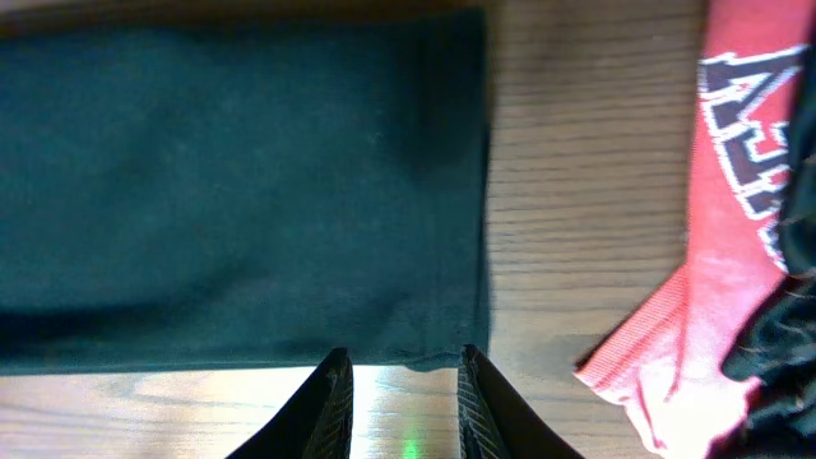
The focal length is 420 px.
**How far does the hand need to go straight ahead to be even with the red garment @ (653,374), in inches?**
3.3in forward.

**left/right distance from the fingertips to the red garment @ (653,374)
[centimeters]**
Looks like 12.3cm right.

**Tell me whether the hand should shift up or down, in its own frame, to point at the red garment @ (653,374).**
Move down.

